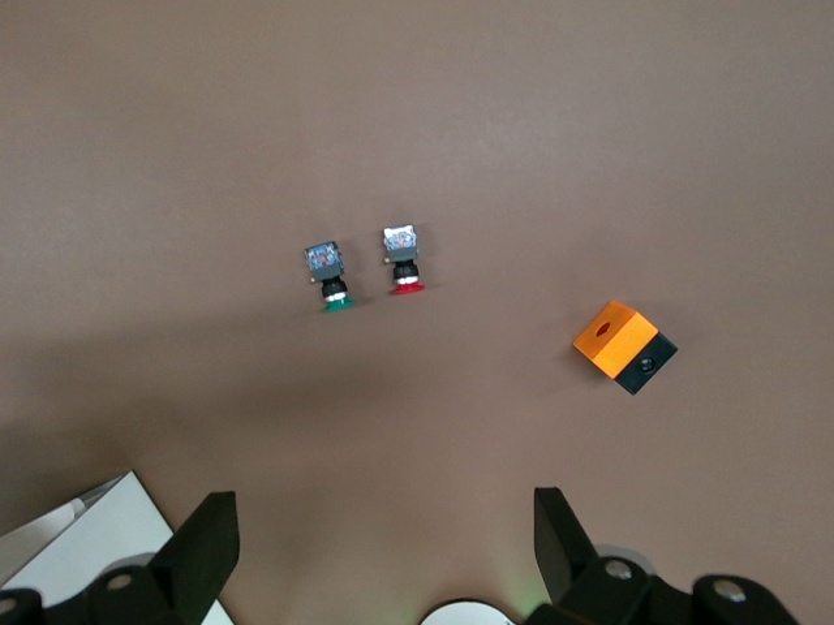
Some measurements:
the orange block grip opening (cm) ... 7.1
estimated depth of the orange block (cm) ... 54.4
